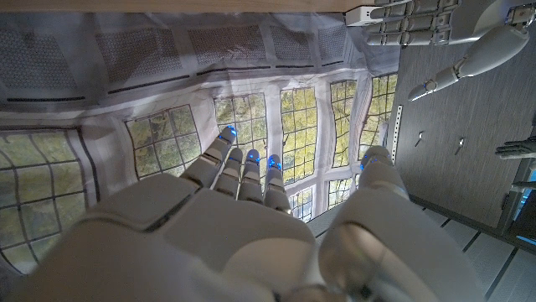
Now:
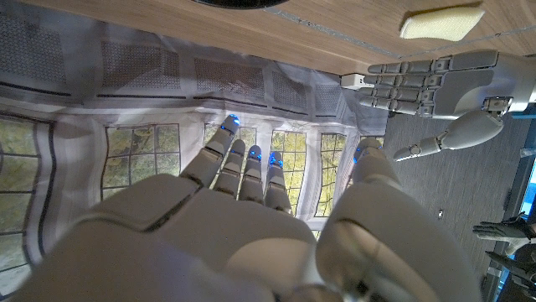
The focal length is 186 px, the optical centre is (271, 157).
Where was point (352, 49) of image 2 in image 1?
out of view
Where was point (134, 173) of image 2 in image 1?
[161, 158]
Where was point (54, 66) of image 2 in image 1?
[62, 72]
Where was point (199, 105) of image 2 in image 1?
[204, 80]
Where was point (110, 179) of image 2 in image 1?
[142, 168]
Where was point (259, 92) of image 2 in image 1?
[260, 53]
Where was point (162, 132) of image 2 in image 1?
[177, 115]
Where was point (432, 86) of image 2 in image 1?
[449, 7]
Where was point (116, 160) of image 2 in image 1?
[143, 150]
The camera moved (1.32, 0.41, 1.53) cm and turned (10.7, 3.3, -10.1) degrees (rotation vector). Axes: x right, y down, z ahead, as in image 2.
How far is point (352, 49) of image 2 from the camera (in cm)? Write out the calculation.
In image 1: out of view, so can't triangulate
Depth ~ 51.6 cm
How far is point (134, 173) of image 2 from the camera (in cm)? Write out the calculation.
In image 1: (161, 158)
Lens distortion: small
Without the rotation = (161, 158) rotated by (-10.7, -3.3, 10.1) degrees = (143, 172)
Disparity in x = 143 - 134 = 9 px, too small to triangulate
Depth ~ 44.8 cm
